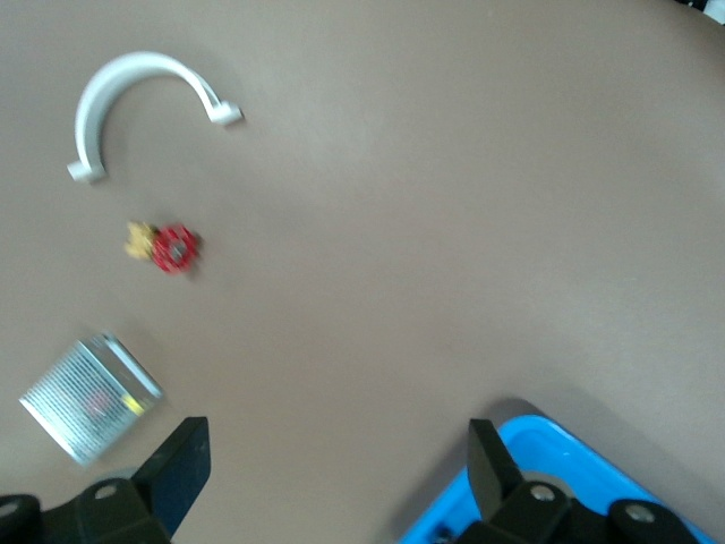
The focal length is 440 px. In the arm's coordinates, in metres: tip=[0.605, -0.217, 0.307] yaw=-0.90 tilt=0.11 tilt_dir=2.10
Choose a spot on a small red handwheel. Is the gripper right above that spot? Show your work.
Small red handwheel: at (175, 244)
Where the gripper would land: (388, 313)
Error right in the image: about -0.219 m
Error up in the image: about 0.078 m
Image right, in the arm's axes = (cos(yaw), sin(yaw)) = (cos(-0.90), sin(-0.90)) = (0.622, -0.783)
Image up, in the arm's axes = (-sin(yaw), cos(yaw)) = (0.783, 0.622)
Move = error right * image right + error up * image up = -0.219 * (0.622, -0.783) + 0.078 * (0.783, 0.622) = (-0.075, 0.220) m
Target = tip + move = (0.605, -0.217) + (-0.075, 0.220) = (0.530, 0.003) m
Length of the move = sqrt((-0.075)^2 + 0.220^2) = 0.232 m
Lined up (within 0.02 m)? 0.232 >= 0.02, so no
